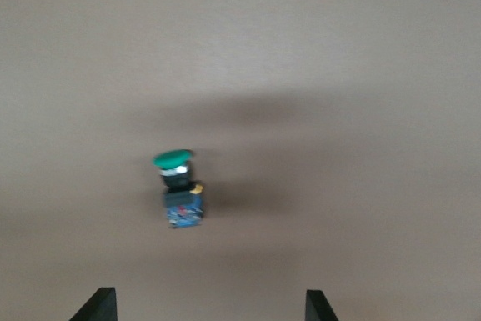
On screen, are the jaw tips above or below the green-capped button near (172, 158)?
The jaw tips appear below the green-capped button near (172, 158) in the 2D image.

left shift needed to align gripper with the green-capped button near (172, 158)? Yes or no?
Yes

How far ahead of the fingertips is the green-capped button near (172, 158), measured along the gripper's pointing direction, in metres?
0.167 metres in the pointing direction.

